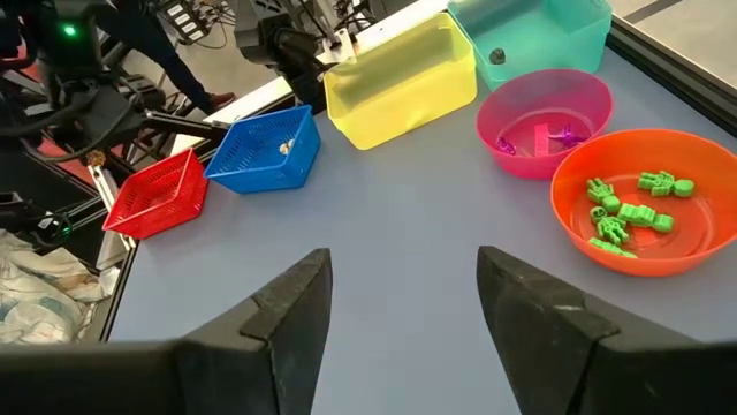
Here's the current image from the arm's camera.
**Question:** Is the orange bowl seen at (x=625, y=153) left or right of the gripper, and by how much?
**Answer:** 20.3 cm right.

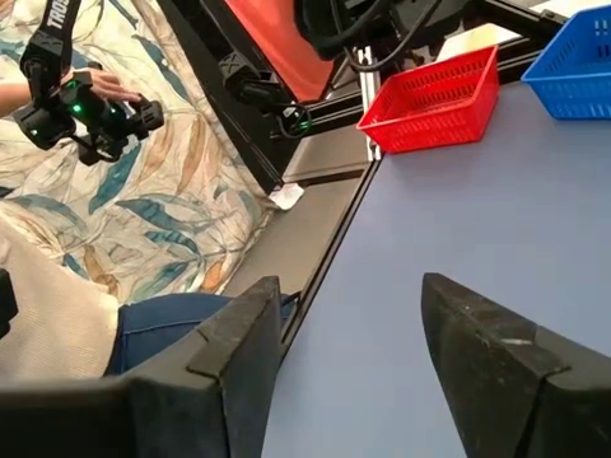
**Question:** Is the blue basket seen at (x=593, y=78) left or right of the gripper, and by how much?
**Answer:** 22.9 cm right.

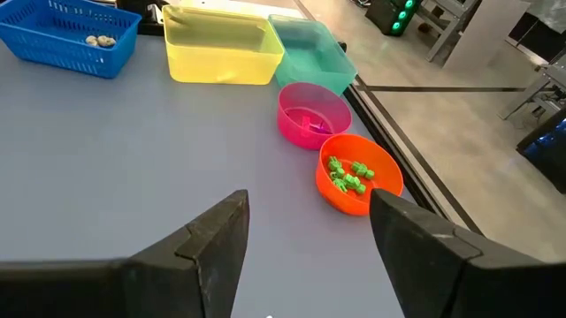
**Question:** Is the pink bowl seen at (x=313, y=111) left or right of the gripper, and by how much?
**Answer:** 4.3 cm right.

